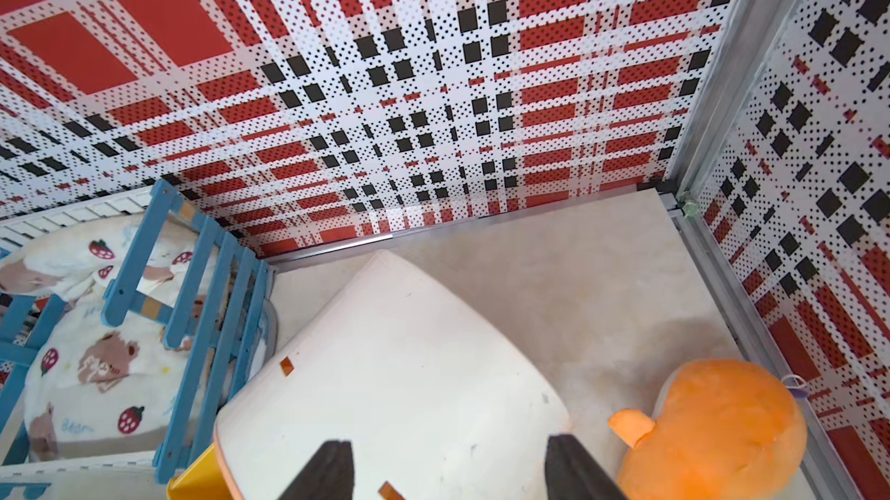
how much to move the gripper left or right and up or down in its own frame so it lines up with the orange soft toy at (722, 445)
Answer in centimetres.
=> right 23.3 centimetres, down 18.4 centimetres
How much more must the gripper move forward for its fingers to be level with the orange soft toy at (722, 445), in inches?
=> 5.9 inches
